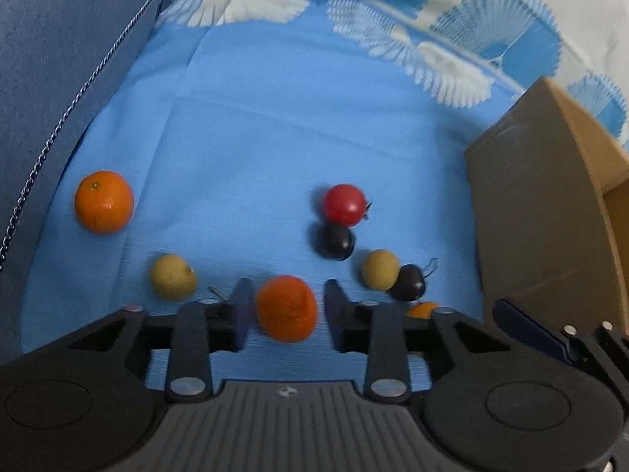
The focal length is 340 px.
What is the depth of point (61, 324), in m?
0.163
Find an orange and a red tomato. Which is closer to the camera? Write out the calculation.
Orange: at (287, 307), depth: about 18.3 cm
Red tomato: at (345, 204), depth: about 23.8 cm
Compare the depths: 18.3 < 23.8
Closer: orange
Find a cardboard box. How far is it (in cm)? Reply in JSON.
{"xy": [543, 192], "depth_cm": 22.7}
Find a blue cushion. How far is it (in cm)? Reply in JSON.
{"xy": [25, 36], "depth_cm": 12.0}
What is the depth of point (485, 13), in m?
0.385
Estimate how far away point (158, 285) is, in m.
0.178
